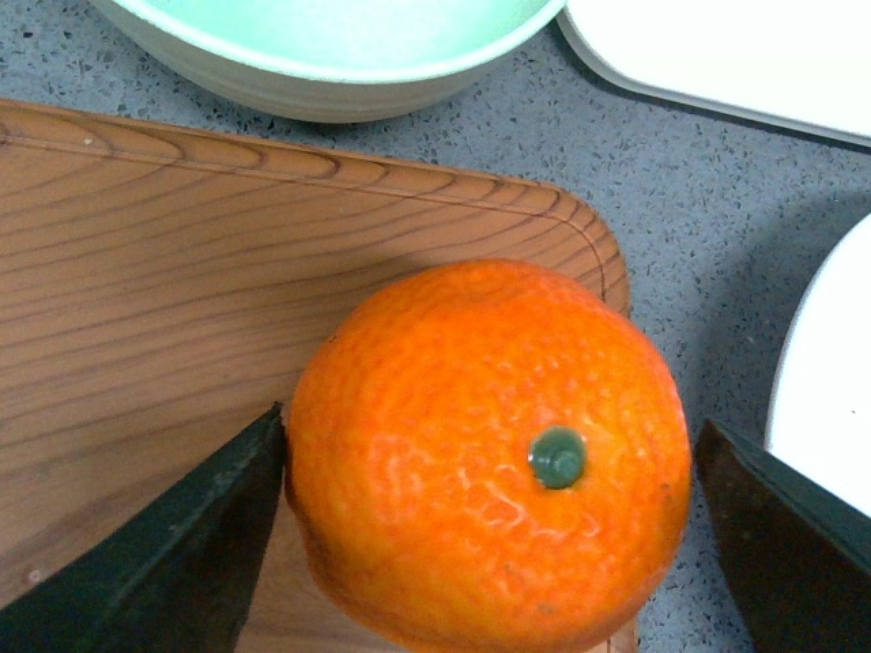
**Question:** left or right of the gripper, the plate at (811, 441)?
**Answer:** right

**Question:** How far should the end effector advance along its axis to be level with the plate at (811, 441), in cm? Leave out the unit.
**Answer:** 5.1

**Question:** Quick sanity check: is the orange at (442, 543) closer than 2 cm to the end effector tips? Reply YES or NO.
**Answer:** NO

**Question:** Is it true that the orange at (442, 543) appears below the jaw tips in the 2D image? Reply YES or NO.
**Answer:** YES

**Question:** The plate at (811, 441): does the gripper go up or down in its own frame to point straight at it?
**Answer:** down

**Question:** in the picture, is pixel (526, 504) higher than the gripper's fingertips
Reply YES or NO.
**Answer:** NO

